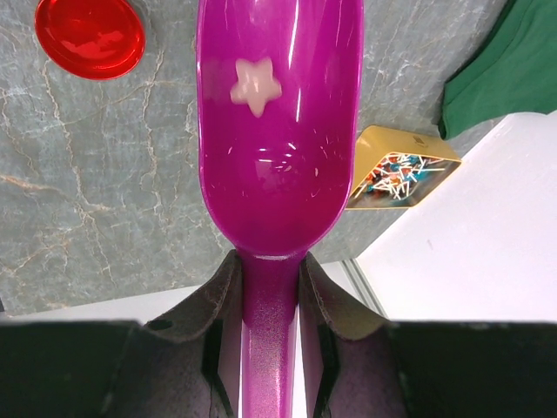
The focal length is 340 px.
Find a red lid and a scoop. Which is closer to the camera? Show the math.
Red lid: pixel (93, 38), depth ≈ 23.1 cm
Scoop: pixel (279, 63), depth ≈ 11.0 cm
Compare the depths: 11.0 < 23.1
Answer: scoop
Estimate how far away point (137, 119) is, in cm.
30.5
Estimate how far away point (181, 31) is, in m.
0.258
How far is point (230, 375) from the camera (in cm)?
8.9
